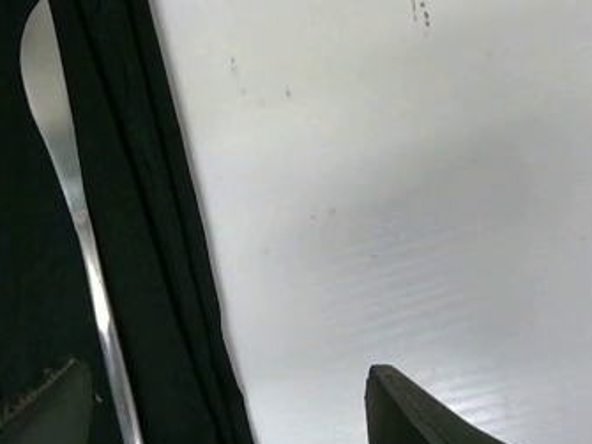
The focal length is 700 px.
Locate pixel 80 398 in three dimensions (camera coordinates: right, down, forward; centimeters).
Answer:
(-4.5, 3.7, 14.0)

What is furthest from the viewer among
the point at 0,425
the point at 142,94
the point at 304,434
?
the point at 304,434

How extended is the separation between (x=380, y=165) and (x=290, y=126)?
3.7 centimetres

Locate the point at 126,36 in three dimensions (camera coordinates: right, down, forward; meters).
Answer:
(-0.061, -0.066, 0.253)

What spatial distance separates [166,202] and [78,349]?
66mm

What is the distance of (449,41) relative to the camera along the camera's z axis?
0.881 ft

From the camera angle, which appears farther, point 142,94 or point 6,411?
point 142,94

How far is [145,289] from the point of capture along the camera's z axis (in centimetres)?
26.0

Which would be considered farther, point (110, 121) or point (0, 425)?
point (110, 121)

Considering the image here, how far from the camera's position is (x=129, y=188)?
0.843 feet

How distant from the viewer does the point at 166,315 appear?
26.2 centimetres

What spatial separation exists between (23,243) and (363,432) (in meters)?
0.15

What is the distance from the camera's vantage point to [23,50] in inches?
9.88

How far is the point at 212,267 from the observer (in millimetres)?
267

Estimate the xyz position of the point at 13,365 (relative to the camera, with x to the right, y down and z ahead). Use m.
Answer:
(-0.110, 0.055, 0.258)

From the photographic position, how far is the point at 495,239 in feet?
0.90

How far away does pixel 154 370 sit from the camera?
0.26 metres

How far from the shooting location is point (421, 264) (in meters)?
0.27

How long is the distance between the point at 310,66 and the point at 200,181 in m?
0.06

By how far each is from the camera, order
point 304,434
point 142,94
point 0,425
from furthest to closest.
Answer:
point 304,434
point 142,94
point 0,425

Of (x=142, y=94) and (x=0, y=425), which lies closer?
(x=0, y=425)

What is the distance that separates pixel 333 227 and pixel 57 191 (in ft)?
0.34

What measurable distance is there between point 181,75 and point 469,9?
109 millimetres
